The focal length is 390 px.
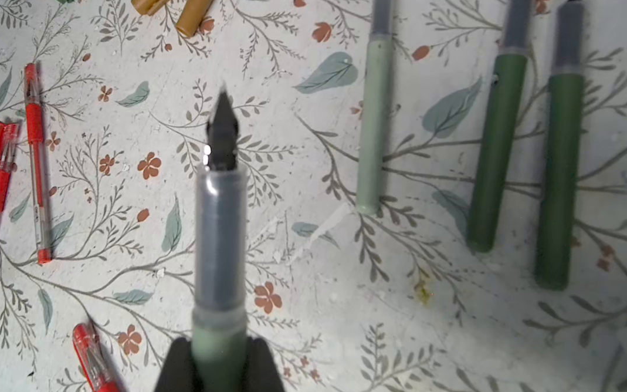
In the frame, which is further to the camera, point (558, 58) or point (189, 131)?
point (189, 131)

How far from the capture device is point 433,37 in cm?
20.8

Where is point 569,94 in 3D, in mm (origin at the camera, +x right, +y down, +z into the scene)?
(100, -40, 183)

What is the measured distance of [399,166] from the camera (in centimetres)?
20.4

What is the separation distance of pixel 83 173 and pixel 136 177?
0.046m

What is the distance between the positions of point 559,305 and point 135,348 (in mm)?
202

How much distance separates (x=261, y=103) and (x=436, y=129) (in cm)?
9.1

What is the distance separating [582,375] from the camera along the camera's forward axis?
0.181 metres

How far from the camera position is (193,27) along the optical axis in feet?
0.768

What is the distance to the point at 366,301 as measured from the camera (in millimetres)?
200

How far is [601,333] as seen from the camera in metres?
0.182

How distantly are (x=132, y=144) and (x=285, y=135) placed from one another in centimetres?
10.5

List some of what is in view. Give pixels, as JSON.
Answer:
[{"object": "uncapped green pen", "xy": [217, 218]}]

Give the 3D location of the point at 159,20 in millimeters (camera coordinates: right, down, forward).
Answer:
(-108, -115, 250)

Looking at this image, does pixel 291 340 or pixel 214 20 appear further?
pixel 214 20

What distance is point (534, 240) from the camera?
18.9 centimetres

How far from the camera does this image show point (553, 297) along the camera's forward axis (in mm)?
186

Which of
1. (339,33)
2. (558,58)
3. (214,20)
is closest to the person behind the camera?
(558,58)
